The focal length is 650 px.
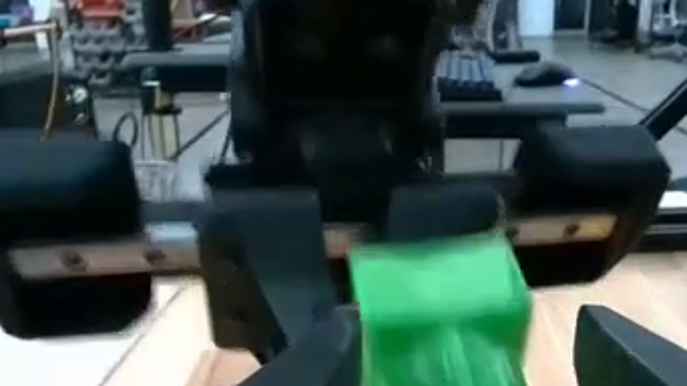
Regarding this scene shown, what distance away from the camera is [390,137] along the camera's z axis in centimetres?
18.3

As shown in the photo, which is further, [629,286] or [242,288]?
[629,286]

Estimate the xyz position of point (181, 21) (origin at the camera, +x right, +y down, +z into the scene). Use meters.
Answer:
(-0.278, -0.299, 1.185)

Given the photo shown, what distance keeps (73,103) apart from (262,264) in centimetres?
477.4

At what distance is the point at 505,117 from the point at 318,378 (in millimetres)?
955

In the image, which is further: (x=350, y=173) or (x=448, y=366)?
(x=350, y=173)

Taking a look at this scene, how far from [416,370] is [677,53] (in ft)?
18.15

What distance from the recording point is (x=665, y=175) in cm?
17.3

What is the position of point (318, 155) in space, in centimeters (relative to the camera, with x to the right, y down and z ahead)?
(-0.6, -1.0, 17.7)

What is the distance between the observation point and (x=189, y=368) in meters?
0.46

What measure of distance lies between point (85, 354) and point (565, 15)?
489.3cm

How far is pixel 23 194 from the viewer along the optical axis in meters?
0.15

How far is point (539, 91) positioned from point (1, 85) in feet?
11.74

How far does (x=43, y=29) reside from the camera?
4766mm

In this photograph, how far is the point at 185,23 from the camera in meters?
1.20

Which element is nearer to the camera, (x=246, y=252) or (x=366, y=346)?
(x=366, y=346)

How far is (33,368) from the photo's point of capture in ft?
1.53

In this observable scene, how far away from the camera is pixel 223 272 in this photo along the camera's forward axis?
164 mm

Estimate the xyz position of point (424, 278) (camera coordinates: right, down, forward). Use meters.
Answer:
(0.015, 0.015, 0.117)

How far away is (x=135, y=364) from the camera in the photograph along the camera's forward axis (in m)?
0.47

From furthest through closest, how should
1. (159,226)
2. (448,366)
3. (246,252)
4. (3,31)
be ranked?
(3,31)
(159,226)
(246,252)
(448,366)

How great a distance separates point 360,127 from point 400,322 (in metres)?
0.08

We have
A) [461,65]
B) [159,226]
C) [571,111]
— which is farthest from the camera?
[461,65]
